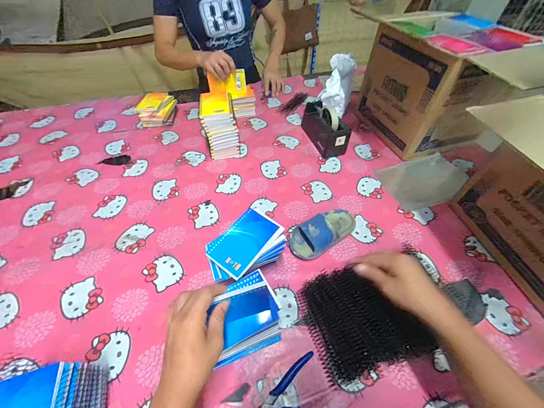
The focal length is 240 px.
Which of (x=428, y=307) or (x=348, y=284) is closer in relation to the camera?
(x=428, y=307)

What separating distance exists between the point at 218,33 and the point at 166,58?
0.241 m

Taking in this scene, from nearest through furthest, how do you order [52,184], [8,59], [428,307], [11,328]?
[428,307], [11,328], [52,184], [8,59]

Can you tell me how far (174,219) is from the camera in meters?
0.610

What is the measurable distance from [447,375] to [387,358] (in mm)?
93

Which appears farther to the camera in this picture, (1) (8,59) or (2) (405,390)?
(1) (8,59)

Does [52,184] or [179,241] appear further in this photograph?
[52,184]

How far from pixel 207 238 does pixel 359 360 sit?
39.6 cm

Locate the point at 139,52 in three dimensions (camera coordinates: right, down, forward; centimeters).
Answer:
(-78.6, -90.1, 139.6)

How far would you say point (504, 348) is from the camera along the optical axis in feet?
1.383

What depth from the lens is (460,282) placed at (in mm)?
484

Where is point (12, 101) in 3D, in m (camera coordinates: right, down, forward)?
(-1.532, -0.608, 1.394)

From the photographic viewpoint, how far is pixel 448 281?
0.487 metres

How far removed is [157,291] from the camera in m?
0.492

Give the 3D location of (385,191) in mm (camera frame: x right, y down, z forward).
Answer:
(319, -35, 664)

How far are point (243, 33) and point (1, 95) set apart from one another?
1.475 m

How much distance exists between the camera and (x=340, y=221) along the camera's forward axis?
584 mm

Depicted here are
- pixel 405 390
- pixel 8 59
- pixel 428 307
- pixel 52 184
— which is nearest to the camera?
pixel 428 307

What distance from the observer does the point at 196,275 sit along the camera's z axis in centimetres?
51.5

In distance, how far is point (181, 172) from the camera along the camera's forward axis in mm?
720

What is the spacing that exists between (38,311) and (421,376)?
0.721 meters

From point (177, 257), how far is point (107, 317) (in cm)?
16.5

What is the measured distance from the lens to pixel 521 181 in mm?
441
